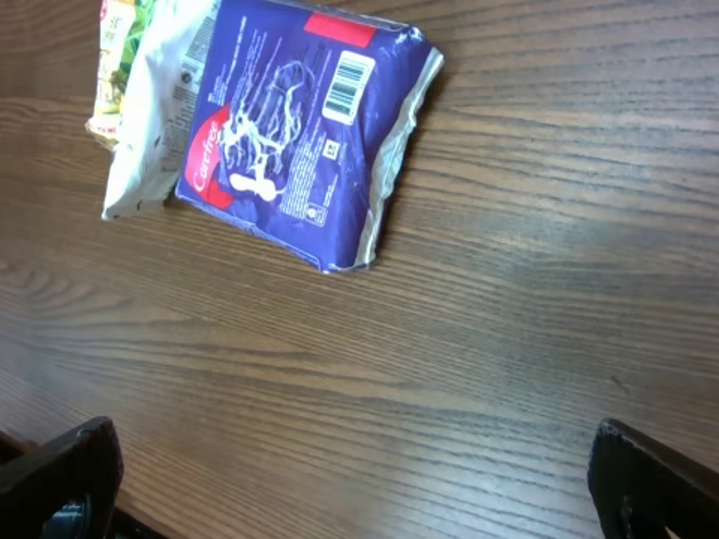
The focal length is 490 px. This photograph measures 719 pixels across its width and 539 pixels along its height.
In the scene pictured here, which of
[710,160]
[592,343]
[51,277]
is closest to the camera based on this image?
[710,160]

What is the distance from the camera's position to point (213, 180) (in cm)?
27.6

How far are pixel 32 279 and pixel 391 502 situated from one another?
0.404 metres

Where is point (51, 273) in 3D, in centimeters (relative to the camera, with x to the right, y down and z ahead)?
(-29.4, 0.4, 45.7)

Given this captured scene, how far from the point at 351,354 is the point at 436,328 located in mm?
62

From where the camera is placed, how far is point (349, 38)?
23.6 cm

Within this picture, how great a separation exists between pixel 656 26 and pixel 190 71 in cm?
26.5

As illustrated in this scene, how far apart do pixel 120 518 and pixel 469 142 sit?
0.451m

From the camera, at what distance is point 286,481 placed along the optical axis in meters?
0.353

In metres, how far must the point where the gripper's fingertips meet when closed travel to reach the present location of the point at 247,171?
0.197

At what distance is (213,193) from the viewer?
11.00 inches

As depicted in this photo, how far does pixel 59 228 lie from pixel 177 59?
23.2 cm

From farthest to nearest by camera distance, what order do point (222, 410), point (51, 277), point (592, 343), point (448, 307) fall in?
point (51, 277) → point (222, 410) → point (448, 307) → point (592, 343)

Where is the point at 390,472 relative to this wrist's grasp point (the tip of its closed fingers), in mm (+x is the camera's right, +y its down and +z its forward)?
(21, 97, 219)

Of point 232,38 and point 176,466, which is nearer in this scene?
point 232,38

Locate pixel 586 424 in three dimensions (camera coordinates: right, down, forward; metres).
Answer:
(0.120, 0.082, 0.258)

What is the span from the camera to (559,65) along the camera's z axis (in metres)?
0.246

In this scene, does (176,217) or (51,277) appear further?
(51,277)

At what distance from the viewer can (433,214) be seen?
0.283m

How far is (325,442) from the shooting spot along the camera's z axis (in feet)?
1.097

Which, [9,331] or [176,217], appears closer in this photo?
[176,217]

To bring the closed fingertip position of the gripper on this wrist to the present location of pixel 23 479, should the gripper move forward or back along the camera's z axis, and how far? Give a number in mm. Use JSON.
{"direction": "back", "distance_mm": 26}

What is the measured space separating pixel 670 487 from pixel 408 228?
0.227 meters

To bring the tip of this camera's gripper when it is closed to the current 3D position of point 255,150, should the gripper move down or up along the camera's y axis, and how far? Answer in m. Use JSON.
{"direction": "up", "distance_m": 0.098}

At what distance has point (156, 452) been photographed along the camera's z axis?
41.6 centimetres

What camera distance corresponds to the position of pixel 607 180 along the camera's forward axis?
0.242 metres

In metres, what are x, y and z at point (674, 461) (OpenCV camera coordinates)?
(0.048, 0.029, 0.074)
